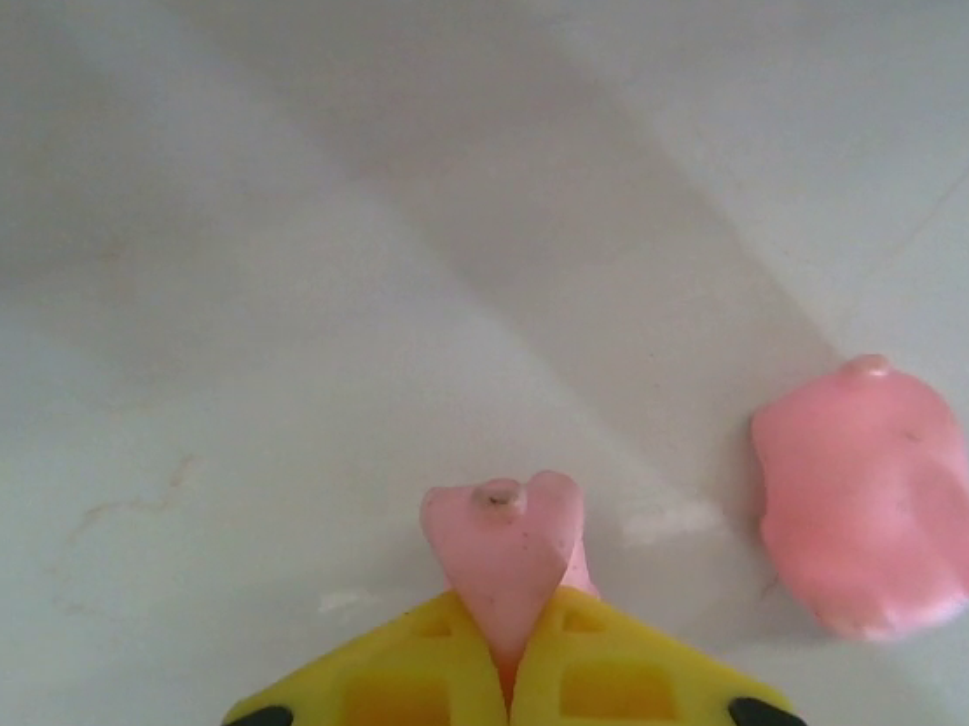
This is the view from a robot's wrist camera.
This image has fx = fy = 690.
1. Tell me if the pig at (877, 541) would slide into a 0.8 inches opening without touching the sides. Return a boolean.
False
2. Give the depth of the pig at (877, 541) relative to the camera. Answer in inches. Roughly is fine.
4 inches.
